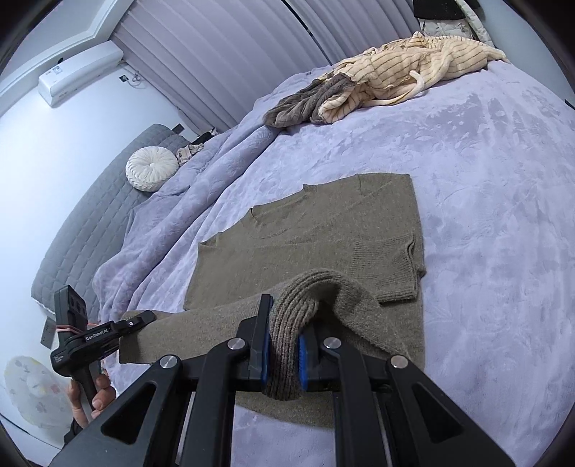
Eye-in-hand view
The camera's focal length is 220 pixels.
I want to know how far the round white cushion at pixel (151, 174) is from the camera.
118.2cm
Is point (448, 126) less than 11cm away from where the picture was taken?
No
What depth would a depth sensor at the camera report for point (362, 318)?
10.9cm
What's the depth of point (280, 135) in this frame?
68.2cm
